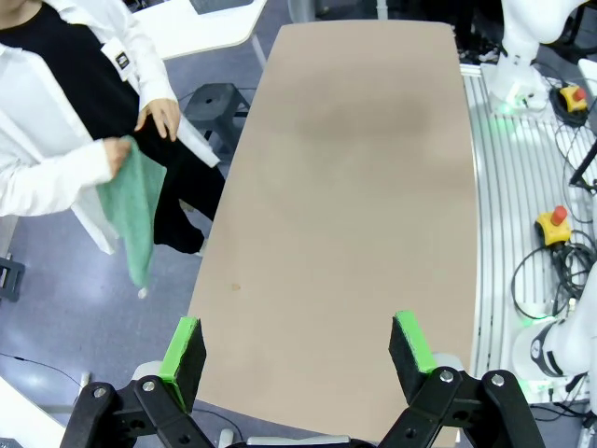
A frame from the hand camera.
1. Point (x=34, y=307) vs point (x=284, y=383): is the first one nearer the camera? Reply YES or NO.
NO
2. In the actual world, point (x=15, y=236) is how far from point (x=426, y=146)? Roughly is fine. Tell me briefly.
Roughly 3383 mm in a straight line.
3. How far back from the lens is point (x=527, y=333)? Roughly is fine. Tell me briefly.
Approximately 608 mm.
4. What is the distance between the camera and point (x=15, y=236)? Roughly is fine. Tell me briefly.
Estimated at 2382 mm.
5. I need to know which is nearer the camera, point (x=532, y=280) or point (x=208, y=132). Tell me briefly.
Point (x=532, y=280).
